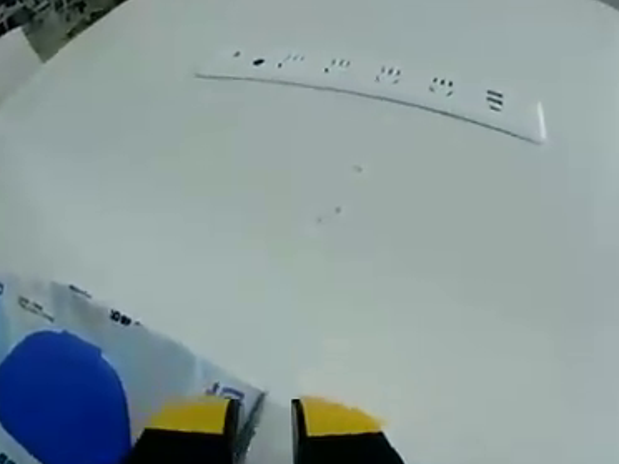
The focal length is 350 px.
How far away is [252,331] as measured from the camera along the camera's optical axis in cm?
15.4

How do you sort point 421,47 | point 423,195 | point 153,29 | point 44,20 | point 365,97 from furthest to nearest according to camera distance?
1. point 44,20
2. point 153,29
3. point 421,47
4. point 365,97
5. point 423,195

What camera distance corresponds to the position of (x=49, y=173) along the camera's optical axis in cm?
24.9

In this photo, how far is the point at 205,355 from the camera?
150 millimetres

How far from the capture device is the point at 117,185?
0.729ft

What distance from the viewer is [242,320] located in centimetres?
15.8

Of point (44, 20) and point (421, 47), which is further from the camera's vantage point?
point (44, 20)

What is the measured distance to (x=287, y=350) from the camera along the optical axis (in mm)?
148

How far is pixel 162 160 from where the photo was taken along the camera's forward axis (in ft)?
0.752

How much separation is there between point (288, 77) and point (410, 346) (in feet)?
0.724

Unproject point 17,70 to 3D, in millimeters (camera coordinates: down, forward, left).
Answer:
(-880, 1204, 1471)

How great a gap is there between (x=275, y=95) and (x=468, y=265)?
7.19 inches

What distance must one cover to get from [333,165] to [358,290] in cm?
8.0

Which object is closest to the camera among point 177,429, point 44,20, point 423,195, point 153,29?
point 177,429

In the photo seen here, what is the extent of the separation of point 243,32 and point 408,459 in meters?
0.392

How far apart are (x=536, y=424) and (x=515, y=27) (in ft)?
1.277

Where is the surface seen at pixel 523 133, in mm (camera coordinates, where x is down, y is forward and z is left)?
(-68, 205, -151)

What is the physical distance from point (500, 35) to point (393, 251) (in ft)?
0.966

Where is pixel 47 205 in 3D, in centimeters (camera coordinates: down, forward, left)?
(-2.4, 22.5, 20.9)

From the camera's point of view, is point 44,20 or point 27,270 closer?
point 27,270

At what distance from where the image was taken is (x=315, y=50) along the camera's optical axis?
286mm

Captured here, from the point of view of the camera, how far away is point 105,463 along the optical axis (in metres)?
0.111

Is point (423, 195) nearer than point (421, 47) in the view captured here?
Yes
